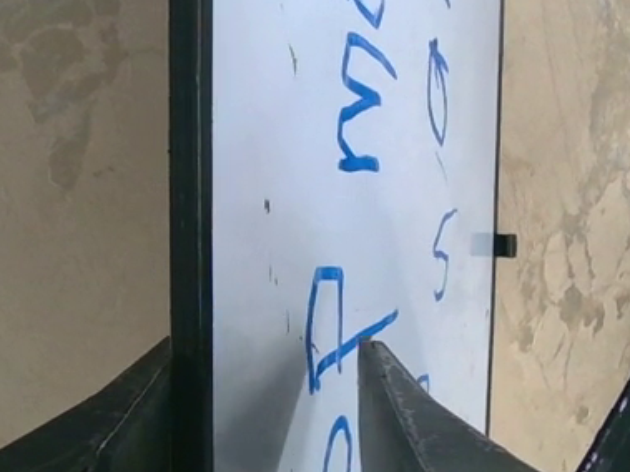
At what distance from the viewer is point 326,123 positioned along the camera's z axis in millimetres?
156

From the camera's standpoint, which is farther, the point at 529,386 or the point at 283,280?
the point at 529,386

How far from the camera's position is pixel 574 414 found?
0.47m

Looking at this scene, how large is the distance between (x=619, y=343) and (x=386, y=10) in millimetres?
383

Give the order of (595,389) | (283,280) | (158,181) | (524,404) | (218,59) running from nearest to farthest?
(218,59)
(283,280)
(158,181)
(524,404)
(595,389)

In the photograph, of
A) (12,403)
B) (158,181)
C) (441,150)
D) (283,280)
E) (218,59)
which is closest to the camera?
(218,59)

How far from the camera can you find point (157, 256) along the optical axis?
0.31m

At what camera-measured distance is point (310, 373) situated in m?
0.15

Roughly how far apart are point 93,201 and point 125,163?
0.02 meters

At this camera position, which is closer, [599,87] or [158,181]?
[158,181]

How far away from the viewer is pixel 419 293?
0.705ft

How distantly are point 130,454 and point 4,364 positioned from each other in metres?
0.21

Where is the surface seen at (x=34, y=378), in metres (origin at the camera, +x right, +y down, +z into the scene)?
(-0.113, 0.057, 0.286)

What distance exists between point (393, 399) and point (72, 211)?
21.8 cm

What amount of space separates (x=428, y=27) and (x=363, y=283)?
0.283 ft

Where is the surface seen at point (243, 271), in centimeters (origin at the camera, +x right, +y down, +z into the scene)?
(-1.3, 0.6, 12.9)

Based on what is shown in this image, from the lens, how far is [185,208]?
0.12 metres

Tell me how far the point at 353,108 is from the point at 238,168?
0.05 metres

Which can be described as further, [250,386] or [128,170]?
[128,170]

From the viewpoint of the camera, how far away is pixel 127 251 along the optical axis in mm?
303

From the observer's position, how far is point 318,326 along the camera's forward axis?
15.6 cm

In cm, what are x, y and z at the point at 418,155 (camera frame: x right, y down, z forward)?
(3.1, -2.4, 21.3)

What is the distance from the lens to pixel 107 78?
0.29 m
